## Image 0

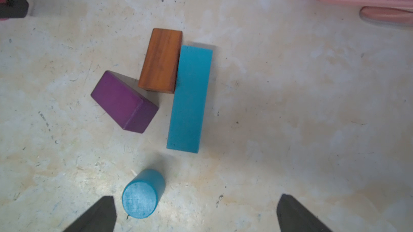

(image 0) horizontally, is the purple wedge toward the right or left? left
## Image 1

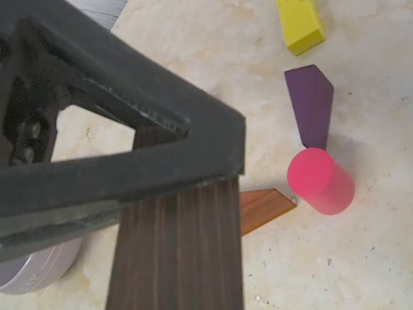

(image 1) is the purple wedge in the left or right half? right
